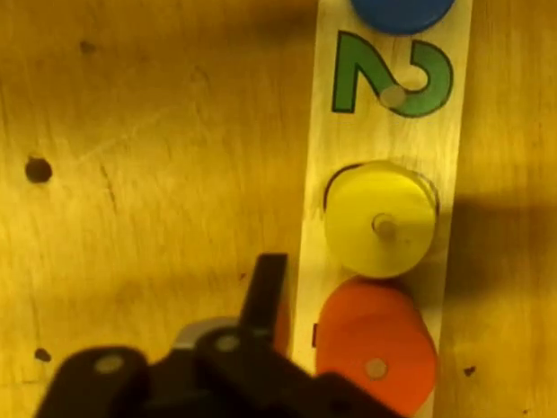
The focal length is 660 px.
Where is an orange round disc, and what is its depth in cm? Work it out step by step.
Pixel: (375, 342)
Edge pixels: (321, 312), (436, 369)
Span in pixels = √((436 - 321)² + (369 - 312)²) = 128 px
Real span ≈ 4.2 cm
Depth = focal length × real span / span in pixels = 660 × 4.2 / 128 = 21.7 cm
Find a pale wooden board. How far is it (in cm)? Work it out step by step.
Pixel: (359, 136)
Edge pixels: (309, 132), (458, 144)
Span in pixels = √((458 - 309)² + (144 - 132)²) = 149 px
Real span ≈ 5.4 cm
Depth = focal length × real span / span in pixels = 660 × 5.4 / 149 = 23.9 cm
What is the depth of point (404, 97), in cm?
23.4
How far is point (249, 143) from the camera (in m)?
0.240
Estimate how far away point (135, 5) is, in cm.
23.3
